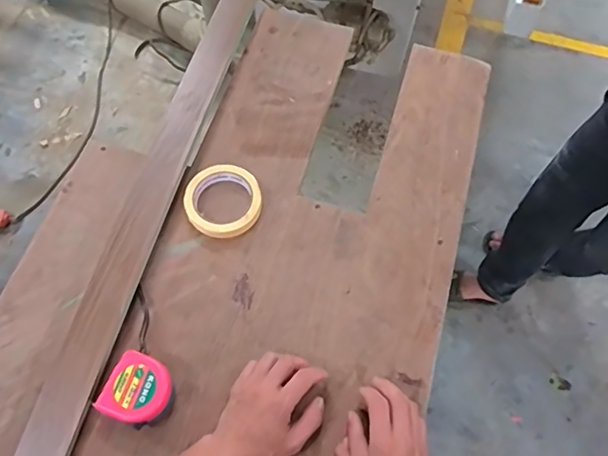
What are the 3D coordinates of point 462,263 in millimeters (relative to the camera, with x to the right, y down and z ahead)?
(499, 110, 1663)

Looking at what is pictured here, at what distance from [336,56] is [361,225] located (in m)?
0.303

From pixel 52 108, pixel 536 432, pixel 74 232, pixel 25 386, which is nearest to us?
pixel 25 386

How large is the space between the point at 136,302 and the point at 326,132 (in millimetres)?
1273

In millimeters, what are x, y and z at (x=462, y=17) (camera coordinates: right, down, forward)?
(606, -807, 2021)

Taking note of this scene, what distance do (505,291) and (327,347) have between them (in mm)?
1003

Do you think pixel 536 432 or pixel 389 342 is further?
pixel 536 432

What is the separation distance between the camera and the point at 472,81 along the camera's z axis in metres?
0.830

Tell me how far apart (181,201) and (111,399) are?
0.272 metres

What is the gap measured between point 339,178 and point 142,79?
0.780m

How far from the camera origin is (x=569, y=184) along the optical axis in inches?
45.52

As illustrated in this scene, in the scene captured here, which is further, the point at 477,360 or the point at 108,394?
the point at 477,360

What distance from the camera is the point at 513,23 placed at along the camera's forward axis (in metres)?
0.931

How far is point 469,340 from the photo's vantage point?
1555 mm

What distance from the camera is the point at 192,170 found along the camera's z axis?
73.8 cm

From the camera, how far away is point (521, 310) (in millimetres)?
1575

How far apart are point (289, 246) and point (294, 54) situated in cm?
34.0

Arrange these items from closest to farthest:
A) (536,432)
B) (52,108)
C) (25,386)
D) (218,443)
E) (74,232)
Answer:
1. (218,443)
2. (25,386)
3. (74,232)
4. (536,432)
5. (52,108)

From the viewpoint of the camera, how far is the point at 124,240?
2.183 ft

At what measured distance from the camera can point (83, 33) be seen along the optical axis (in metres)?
1.914

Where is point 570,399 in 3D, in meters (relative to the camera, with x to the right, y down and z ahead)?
(0.767, 0.494, 1.525)

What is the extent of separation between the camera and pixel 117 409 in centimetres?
57.2
